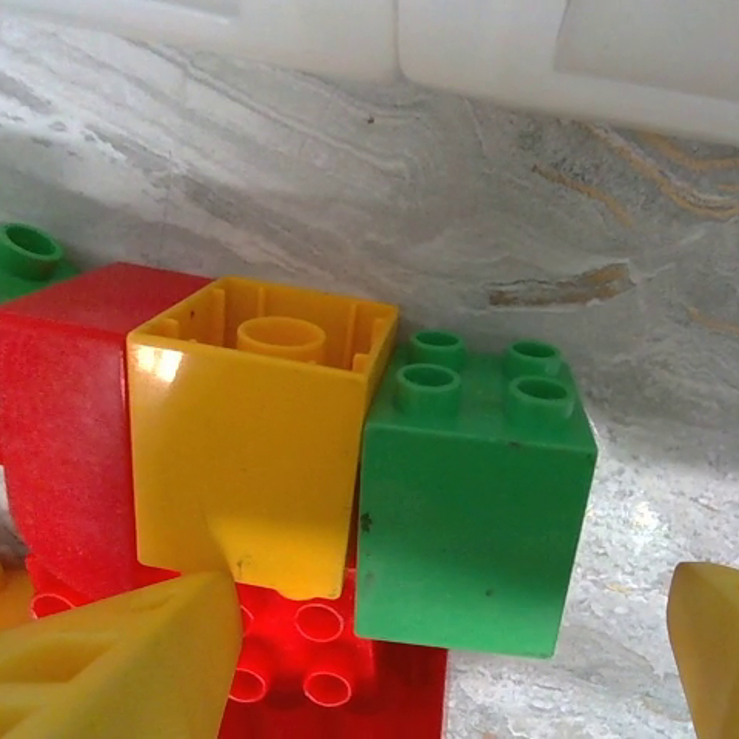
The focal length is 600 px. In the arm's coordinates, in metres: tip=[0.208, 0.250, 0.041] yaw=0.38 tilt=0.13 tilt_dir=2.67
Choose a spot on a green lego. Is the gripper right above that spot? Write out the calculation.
Green lego: at (3, 262)
Where the gripper would land: (455, 597)
Error right in the image ≈ -0.070 m
Error up in the image ≈ 0.051 m
Image right, in the arm's axes = (cos(yaw), sin(yaw)) = (cos(0.38), sin(0.38)) = (0.929, 0.371)
Image up, in the arm's axes = (-sin(yaw), cos(yaw)) = (-0.371, 0.929)
Move = error right × image right + error up × image up = -0.070 × (0.929, 0.371) + 0.051 × (-0.371, 0.929) = (-0.084, 0.021) m
Goal = tip + move = (0.208, 0.250) + (-0.084, 0.021) = (0.124, 0.271) m
Distance to move = √((-0.084)² + 0.021²) = 0.087 m
Lined up (within 0.02 m)? 0.087 ≥ 0.02, so no
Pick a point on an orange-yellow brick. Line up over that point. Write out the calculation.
Orange-yellow brick: at (253, 377)
Where the gripper would land: (455, 597)
Error right in the image ≈ -0.025 m
Error up in the image ≈ 0.038 m
Image right, in the arm's axes = (cos(yaw), sin(yaw)) = (cos(0.38), sin(0.38)) = (0.929, 0.371)
Image up, in the arm's axes = (-sin(yaw), cos(yaw)) = (-0.371, 0.929)
Move = error right × image right + error up × image up = -0.025 × (0.929, 0.371) + 0.038 × (-0.371, 0.929) = (-0.037, 0.026) m
Goal = tip + move = (0.208, 0.250) + (-0.037, 0.026) = (0.171, 0.276) m
Distance to move = √((-0.037)² + 0.026²) = 0.045 m
Already lined up (within 0.02 m)? 0.045 ≥ 0.02, so no
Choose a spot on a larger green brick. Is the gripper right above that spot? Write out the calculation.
Larger green brick: at (479, 458)
Where the gripper would land: (455, 597)
Error right in the image ≈ 0.004 m
Error up in the image ≈ 0.026 m
Image right, in the arm's axes = (cos(yaw), sin(yaw)) = (cos(0.38), sin(0.38)) = (0.929, 0.371)
Image up, in the arm's axes = (-sin(yaw), cos(yaw)) = (-0.371, 0.929)
Move = error right × image right + error up × image up = 0.004 × (0.929, 0.371) + 0.026 × (-0.371, 0.929) = (-0.006, 0.026) m
Goal = tip + move = (0.208, 0.250) + (-0.006, 0.026) = (0.202, 0.276) m
Distance to move = √((-0.006)² + 0.026²) = 0.027 m
Lined up (within 0.02 m)? 0.027 ≥ 0.02, so no
